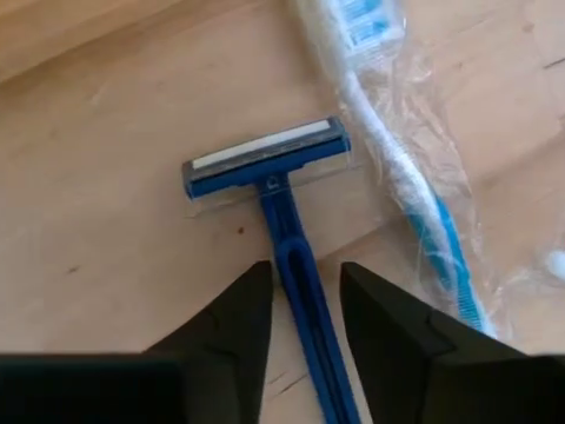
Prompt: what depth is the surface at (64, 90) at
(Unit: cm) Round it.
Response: 9 cm

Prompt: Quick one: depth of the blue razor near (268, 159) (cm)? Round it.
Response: 9 cm

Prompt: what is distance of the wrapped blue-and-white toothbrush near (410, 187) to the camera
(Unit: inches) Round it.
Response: 4 in

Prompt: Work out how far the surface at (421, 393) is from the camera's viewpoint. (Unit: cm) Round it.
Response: 6 cm

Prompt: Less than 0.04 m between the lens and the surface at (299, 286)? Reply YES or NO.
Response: NO

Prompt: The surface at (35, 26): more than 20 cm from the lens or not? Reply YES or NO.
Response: NO

